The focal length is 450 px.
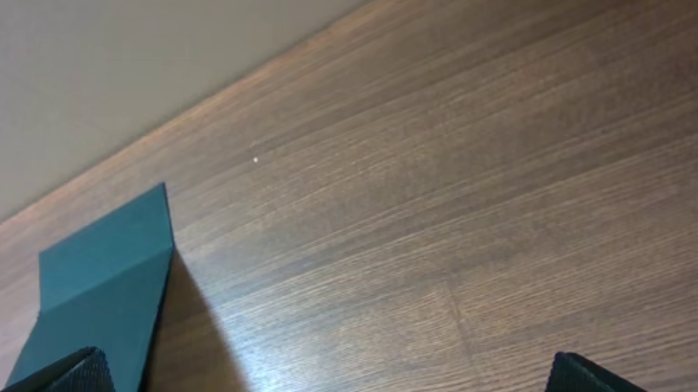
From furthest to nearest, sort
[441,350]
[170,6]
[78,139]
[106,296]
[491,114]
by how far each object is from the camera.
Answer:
1. [78,139]
2. [106,296]
3. [170,6]
4. [491,114]
5. [441,350]

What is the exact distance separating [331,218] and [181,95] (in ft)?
0.776

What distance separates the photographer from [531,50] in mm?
378

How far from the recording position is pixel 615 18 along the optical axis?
360mm

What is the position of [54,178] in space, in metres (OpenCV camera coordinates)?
(-0.368, -0.022, 0.547)

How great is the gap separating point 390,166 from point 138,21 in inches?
10.32

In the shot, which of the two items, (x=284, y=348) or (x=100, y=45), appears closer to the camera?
(x=284, y=348)

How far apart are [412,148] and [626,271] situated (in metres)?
0.181

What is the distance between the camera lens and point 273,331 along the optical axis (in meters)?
0.384

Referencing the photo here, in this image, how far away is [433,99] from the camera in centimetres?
39.7

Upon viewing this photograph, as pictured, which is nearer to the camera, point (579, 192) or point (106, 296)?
point (579, 192)

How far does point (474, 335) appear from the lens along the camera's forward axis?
32.5cm

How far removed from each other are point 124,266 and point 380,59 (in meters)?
0.342

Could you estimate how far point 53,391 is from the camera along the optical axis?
72 mm

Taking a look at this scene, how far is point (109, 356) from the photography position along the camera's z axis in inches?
14.69

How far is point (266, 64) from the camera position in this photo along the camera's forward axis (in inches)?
19.13

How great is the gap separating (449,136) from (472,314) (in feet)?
0.476

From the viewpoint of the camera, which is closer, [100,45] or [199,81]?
[100,45]

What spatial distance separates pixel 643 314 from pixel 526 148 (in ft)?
0.456

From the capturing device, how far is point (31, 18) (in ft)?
1.215

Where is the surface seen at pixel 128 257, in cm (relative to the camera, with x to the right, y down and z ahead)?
(-23.7, 6.7, 47.3)

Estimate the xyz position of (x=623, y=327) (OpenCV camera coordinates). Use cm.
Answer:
(17.7, 8.5, 29.4)

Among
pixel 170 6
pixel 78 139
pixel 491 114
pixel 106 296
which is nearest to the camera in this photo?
pixel 491 114
